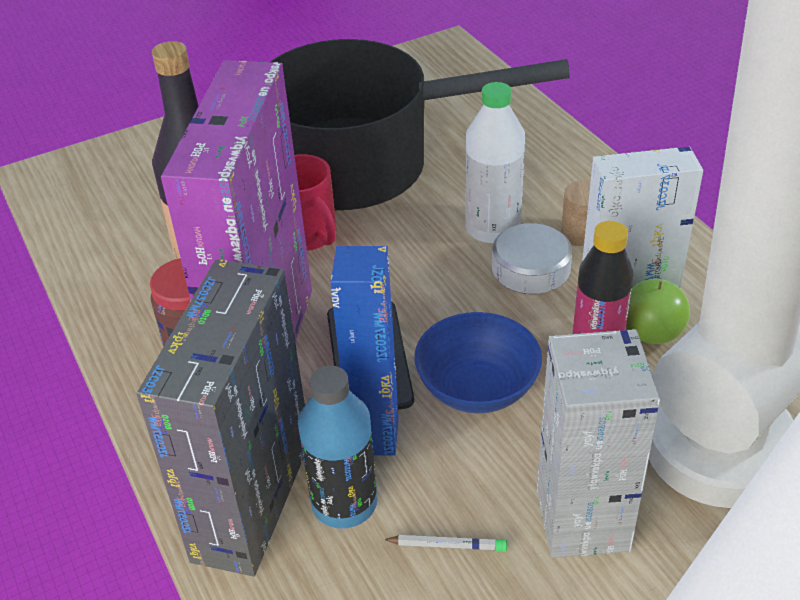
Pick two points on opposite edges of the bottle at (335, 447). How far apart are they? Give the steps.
Actual size ≈ 5.8 cm
Opposite edges: (302, 451), (372, 443)
Apparent size = sqrt((372 - 302)^2 + (451 - 443)^2) = 70 px
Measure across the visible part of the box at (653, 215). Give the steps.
Actual size ≈ 10.1 cm
Opposite edges: (588, 209), (693, 220)
Apparent size = sqrt((693 - 588)^2 + (220 - 209)^2) = 106 px
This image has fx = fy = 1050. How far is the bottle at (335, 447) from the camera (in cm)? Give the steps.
Depth = focal length * actual size / apparent size = 1050 * 5.8 / 70 = 87.0 cm
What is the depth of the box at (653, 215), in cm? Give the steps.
Depth = focal length * actual size / apparent size = 1050 * 10.1 / 106 = 100.0 cm
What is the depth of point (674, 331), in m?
1.022
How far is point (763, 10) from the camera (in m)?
0.651
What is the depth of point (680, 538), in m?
0.887
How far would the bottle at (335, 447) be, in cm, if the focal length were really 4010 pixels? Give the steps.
Depth = focal length * actual size / apparent size = 4010 * 5.8 / 70 = 332.3 cm
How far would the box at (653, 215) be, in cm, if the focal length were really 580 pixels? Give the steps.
Depth = focal length * actual size / apparent size = 580 * 10.1 / 106 = 55.3 cm
